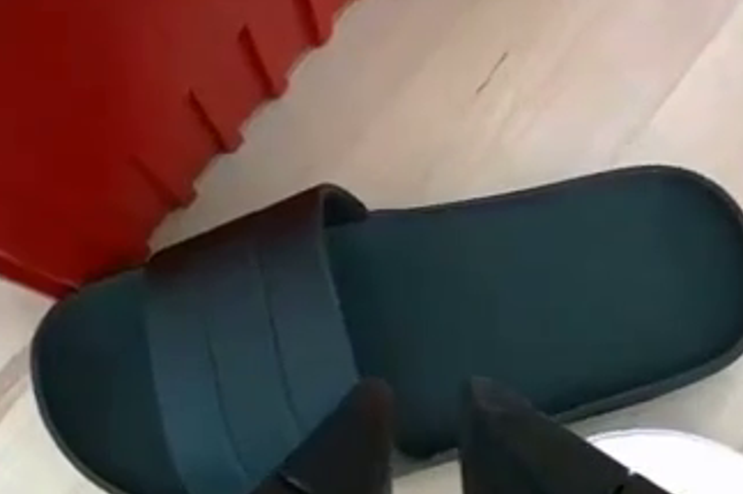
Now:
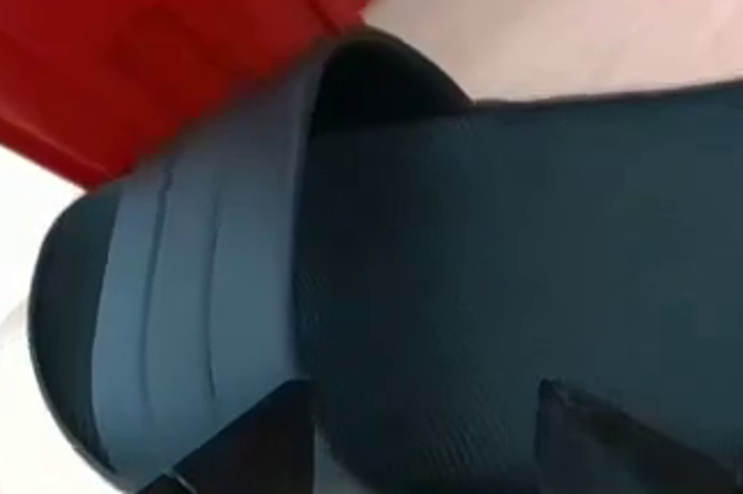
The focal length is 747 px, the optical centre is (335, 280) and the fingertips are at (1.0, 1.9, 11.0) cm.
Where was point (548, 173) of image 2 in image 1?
[429, 253]
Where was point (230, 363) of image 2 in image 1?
[309, 392]
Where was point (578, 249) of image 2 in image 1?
[458, 300]
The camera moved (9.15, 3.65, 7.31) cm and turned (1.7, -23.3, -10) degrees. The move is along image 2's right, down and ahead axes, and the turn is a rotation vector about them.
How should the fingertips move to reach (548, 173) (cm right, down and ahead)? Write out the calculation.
In image 1: (429, 253)
Lens distortion: small
With the camera's turn undone = (429, 253) rotated by (-1.7, 23.3, 10) degrees = (775, 322)
Disparity in x = 775 - 548 = 227 px
Pixels from centre = 775 - 335 = 440 px
Depth = (focal length * move right - pixels from centre * move ahead) / disparity = (747 * 9.15 - 440 * 7.31) / 227 = (6835.05 - 3216.4) / 227 = 3618.65 / 227 = 15.9 cm
Right of the camera = (x - centre x) * depth / focal length = (548 - 335) * 15.9 / 747 = 4.5 cm
Down from the camera = (y - centre y) * depth / focal length = (173 - 280) * 15.9 / 747 = -2.3 cm
From the fingertips = (right, down, depth) - fingertips = (4.5, -2.3, 15.9) - (1.0, 1.9, 11.0) = (3.5, -4.2, 4.9) cm
Between the fingers? no
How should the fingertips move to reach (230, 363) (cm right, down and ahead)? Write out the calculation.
In image 1: (309, 392)
Lens distortion: small
With the camera's turn undone = (309, 392) rotated by (-1.7, 23.3, 10) degrees = (602, 445)
Disparity in x = 602 - 230 = 372 px
Pixels from centre = 602 - 335 = 267 px
Depth = (focal length * move right - pixels from centre * move ahead) / disparity = (747 * 9.15 - 267 * 7.31) / 372 = (6835.05 - 1951.77) / 372 = 4883.28 / 372 = 13.1 cm
Right of the camera = (x - centre x) * depth / focal length = (230 - 335) * 13.1 / 747 = -1.8 cm
Down from the camera = (y - centre y) * depth / focal length = (363 - 280) * 13.1 / 747 = 1.5 cm
From the fingertips = (right, down, depth) - fingertips = (-1.8, 1.5, 13.1) - (1.0, 1.9, 11.0) = (-2.8, -0.4, 2.1) cm
Between the fingers? no
